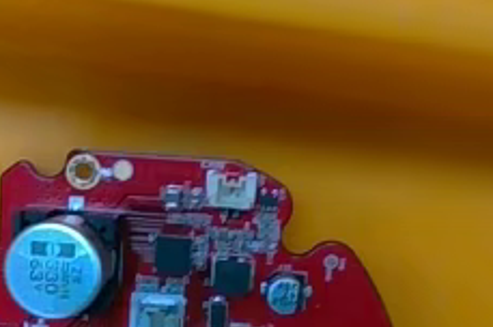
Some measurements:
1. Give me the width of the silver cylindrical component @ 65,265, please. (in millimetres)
It's about 17 mm across.
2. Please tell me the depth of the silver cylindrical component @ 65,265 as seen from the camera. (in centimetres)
Depth: 13.3 cm.
